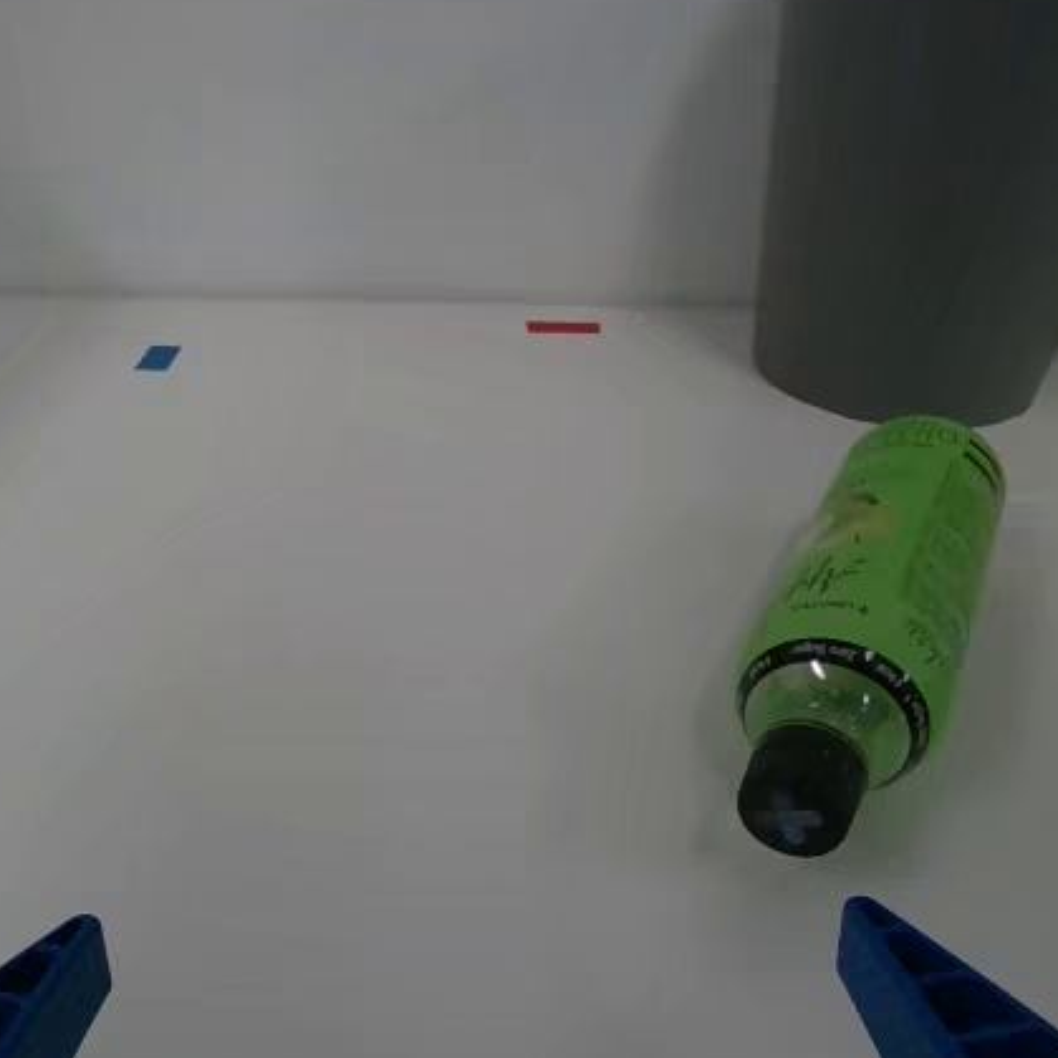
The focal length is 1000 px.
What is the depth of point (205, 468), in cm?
47.5
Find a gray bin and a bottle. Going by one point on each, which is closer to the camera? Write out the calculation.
Gray bin: at (925, 147), depth ≈ 43.4 cm
Bottle: at (879, 587), depth ≈ 29.2 cm
Depths: 29.2 < 43.4
Closer: bottle
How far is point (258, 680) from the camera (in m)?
0.352
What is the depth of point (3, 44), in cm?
56.7
